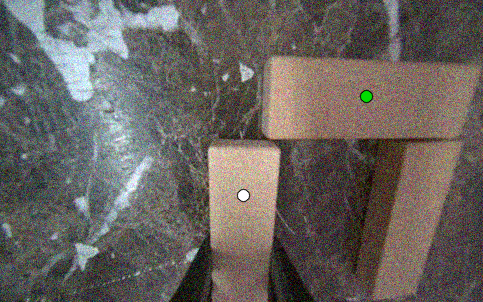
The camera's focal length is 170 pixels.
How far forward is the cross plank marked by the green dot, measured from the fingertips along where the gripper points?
0.8cm
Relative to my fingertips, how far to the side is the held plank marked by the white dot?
right by 0.1cm
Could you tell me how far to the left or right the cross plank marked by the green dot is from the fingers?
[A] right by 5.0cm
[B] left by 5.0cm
A
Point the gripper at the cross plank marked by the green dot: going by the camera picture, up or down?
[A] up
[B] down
A
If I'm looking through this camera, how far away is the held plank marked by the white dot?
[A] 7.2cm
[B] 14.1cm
A
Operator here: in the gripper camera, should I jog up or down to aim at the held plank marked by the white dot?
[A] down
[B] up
B
